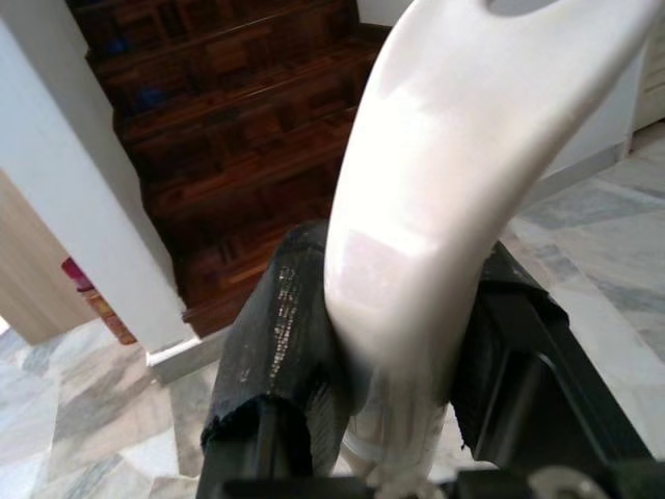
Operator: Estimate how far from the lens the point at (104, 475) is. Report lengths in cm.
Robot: 93.9 centimetres
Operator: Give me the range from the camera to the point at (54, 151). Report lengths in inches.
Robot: 31.6 inches
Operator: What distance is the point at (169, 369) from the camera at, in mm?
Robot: 1082 millimetres
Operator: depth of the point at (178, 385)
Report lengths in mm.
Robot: 1097 millimetres
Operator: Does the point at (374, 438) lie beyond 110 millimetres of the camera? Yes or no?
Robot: No
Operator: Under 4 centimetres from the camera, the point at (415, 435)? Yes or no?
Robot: No
